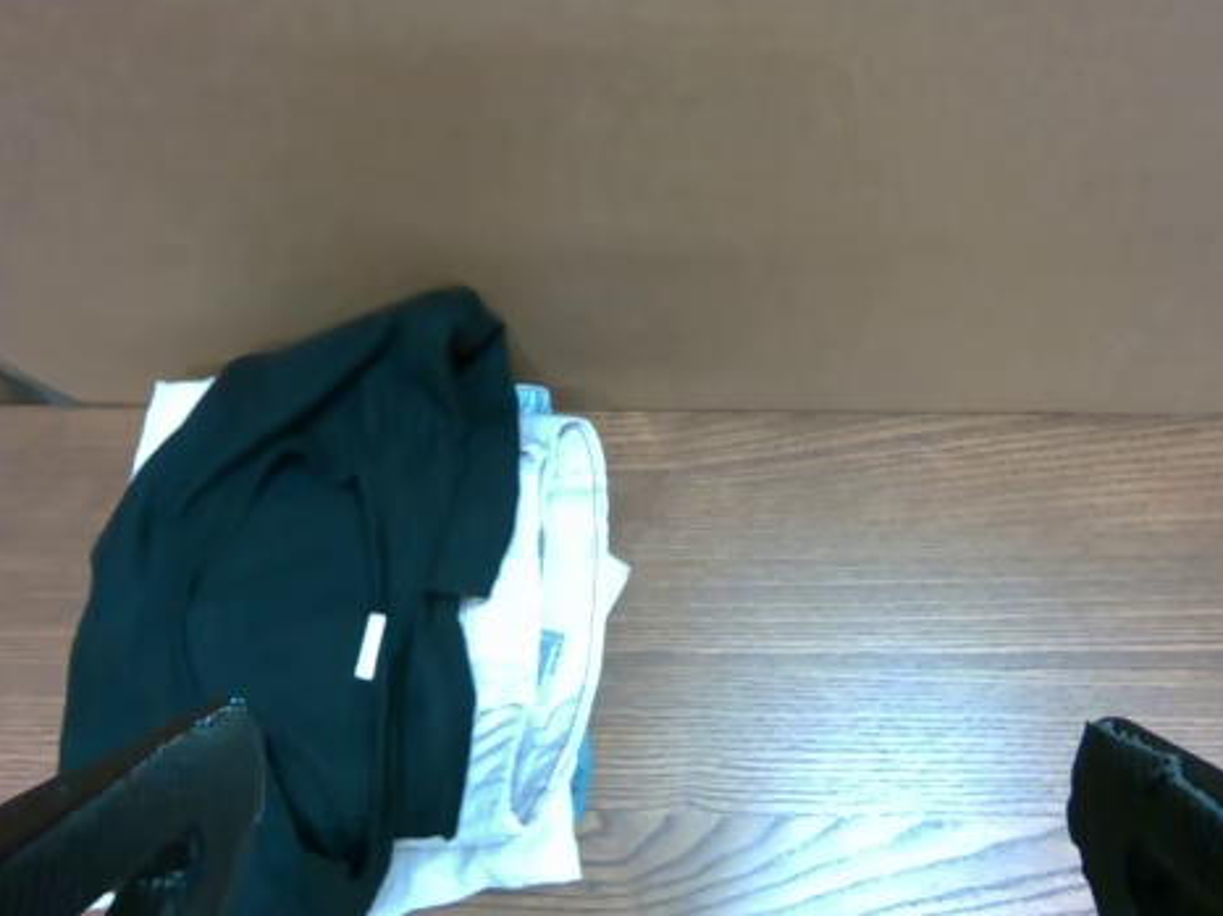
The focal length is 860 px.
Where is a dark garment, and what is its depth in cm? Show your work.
Location: (316, 510)
Endpoints: (96, 553), (455, 620)
Size in pixels = sqrt((455 - 96)**2 + (620 - 553)**2) = 365 px
Real size ~ 17.2 cm
Depth = focal length * real size / size in pixels = 860 * 17.2 / 365 = 40.5 cm
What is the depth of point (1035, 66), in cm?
30.6
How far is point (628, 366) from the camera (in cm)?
52.0
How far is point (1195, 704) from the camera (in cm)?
49.3
